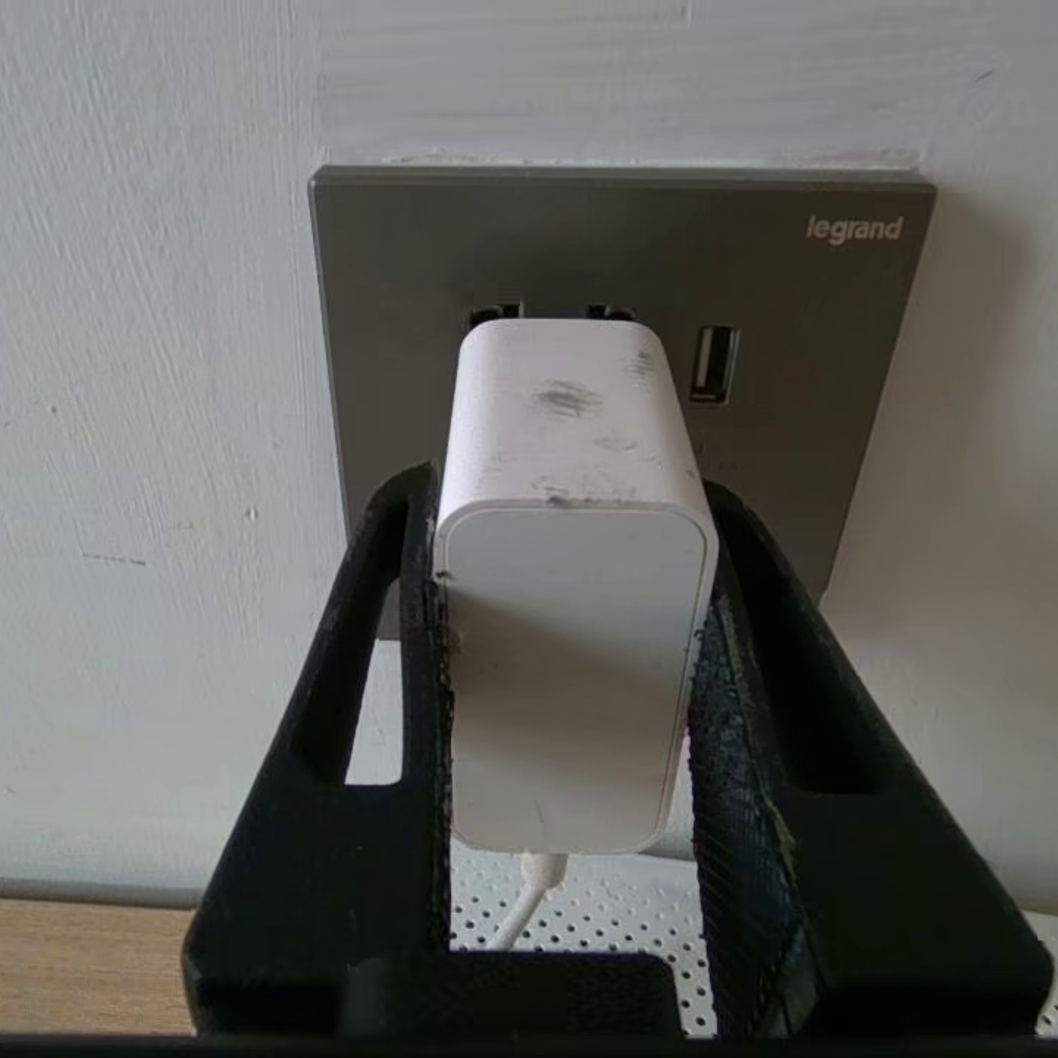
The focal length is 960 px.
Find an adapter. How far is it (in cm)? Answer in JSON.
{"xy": [569, 587], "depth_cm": 10.3}
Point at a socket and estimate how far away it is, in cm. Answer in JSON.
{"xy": [828, 384], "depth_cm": 14.1}
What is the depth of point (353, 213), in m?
0.129
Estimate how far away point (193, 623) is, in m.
0.191
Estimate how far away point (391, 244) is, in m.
0.131
